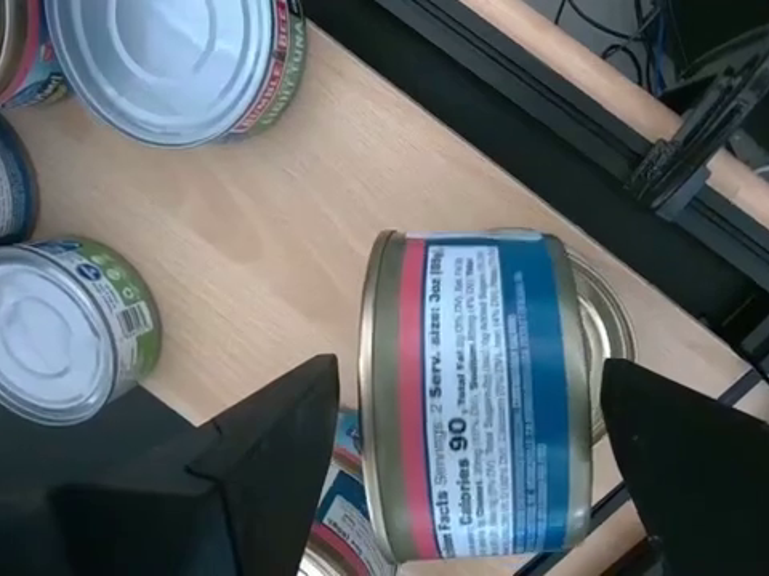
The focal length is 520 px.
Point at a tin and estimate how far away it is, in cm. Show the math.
Pixel: (55, 314)
Endpoints: (0, 248), (111, 400)
Span in the image = sqrt((111 - 0)^2 + (400 - 248)^2) = 188 px
Actual span ≈ 7.9 cm
Depth = focal length * actual span / span in the image = 520 * 7.9 / 188 = 21.9 cm
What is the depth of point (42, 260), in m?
0.22
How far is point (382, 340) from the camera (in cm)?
9.6
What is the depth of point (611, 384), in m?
0.10
